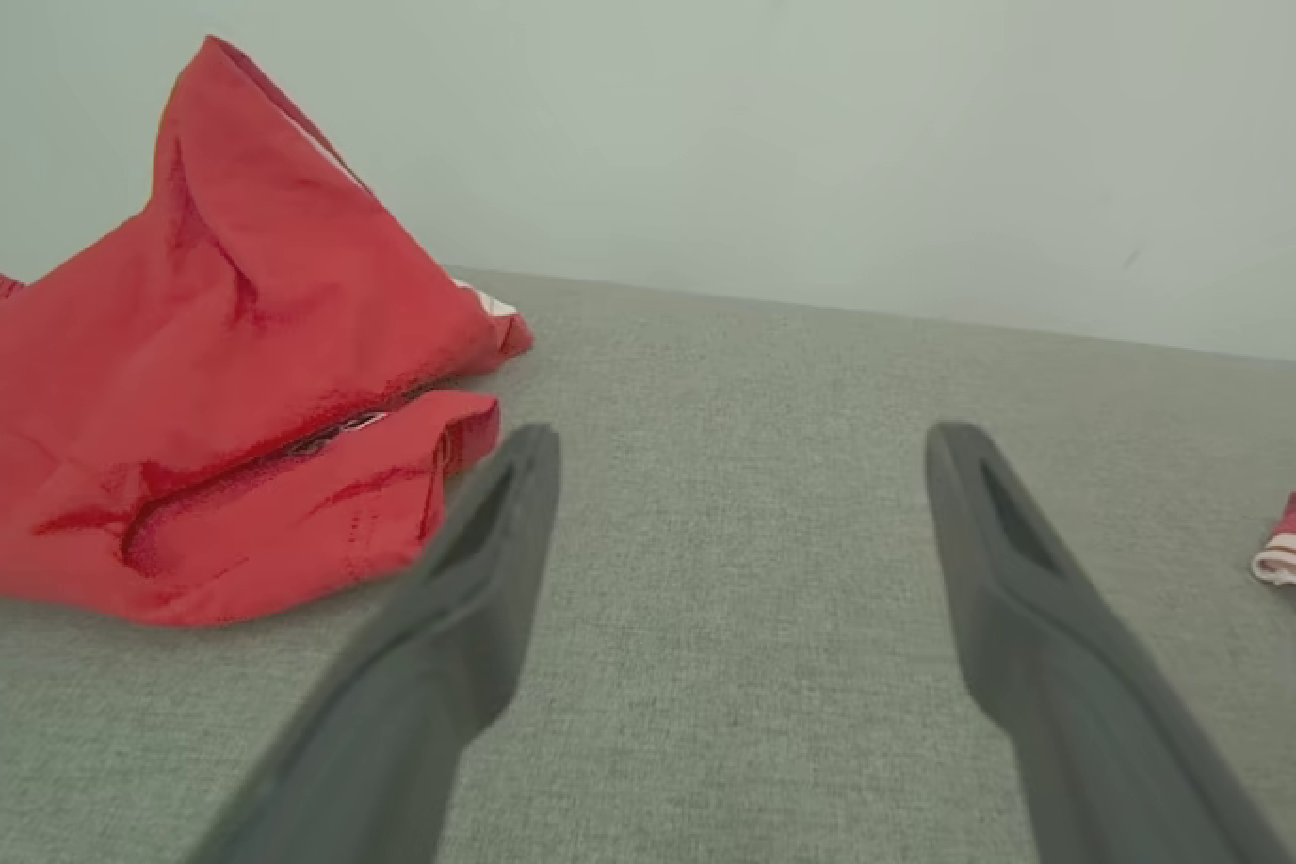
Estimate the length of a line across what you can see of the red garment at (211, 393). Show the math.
Actual size ≈ 17.0 cm
Edges: (18, 596), (385, 213)
Apparent size = √((385 - 18)² + (596 - 213)²) = 530 px
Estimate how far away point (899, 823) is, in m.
0.210
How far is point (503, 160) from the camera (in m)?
0.607
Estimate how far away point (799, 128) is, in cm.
59.3
